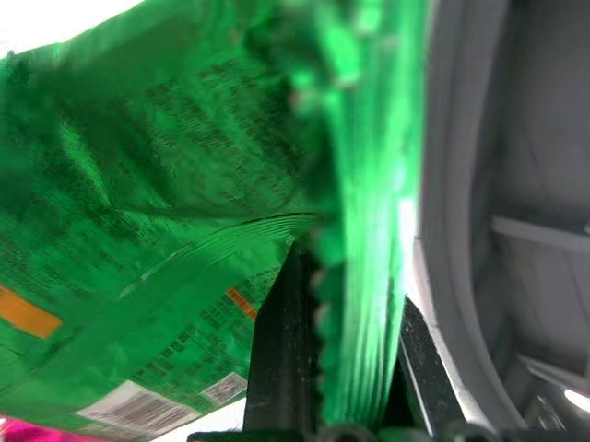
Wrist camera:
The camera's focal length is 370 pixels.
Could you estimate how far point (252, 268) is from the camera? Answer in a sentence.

The z-distance from the camera to point (252, 268) is 11.9cm.

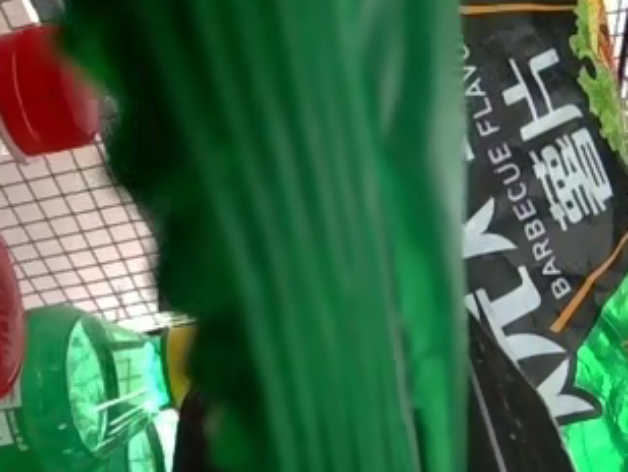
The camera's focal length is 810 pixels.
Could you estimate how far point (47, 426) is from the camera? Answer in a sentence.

The z-distance from the camera to point (47, 426) is 26.0cm.

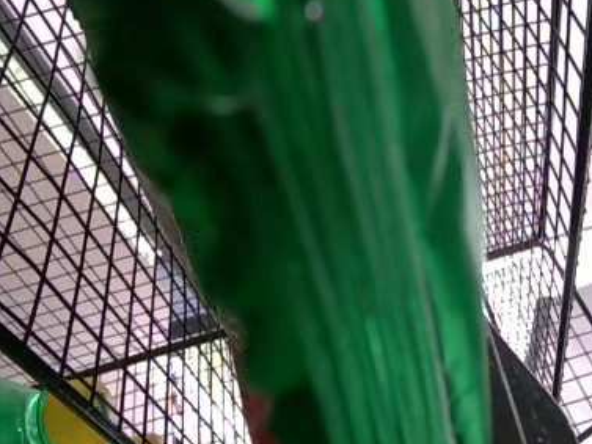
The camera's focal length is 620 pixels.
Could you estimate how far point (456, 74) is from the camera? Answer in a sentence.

The z-distance from the camera to point (456, 74) is 5.4cm.

